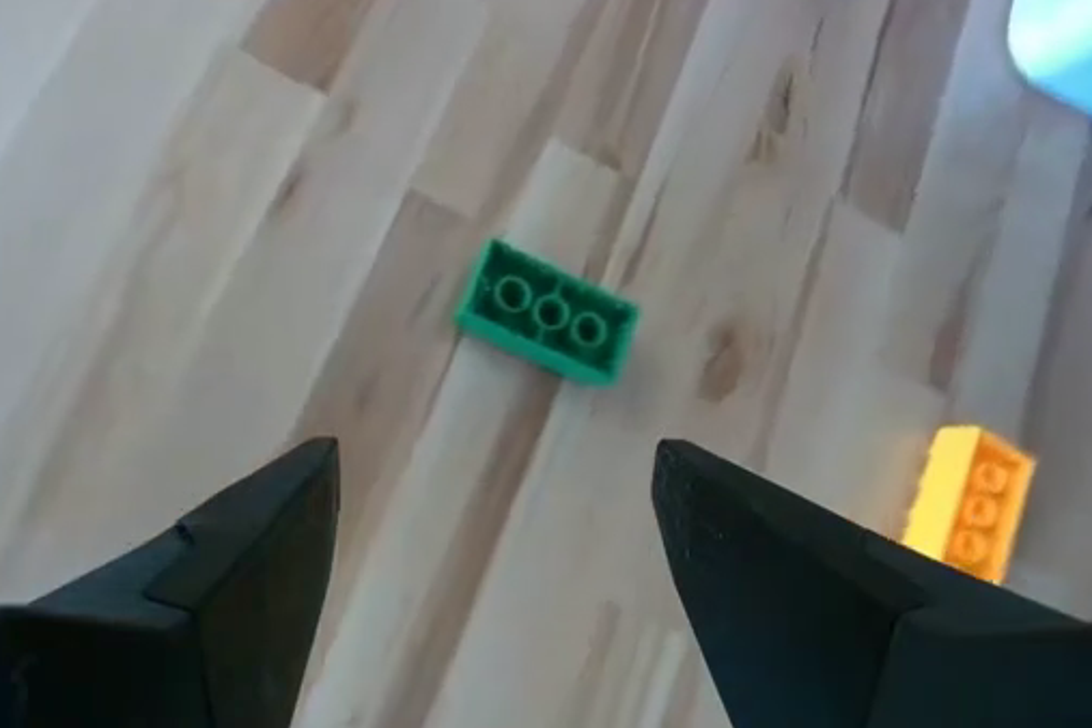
Q: how wide the green block seen at (535, 311) is?
A: 3.5 cm
Q: Can u tell how long the green block seen at (535, 311) is
A: 6.6 cm
Q: what's the real distance the green block seen at (535, 311) to the orange block seen at (974, 483)
A: 20.6 cm
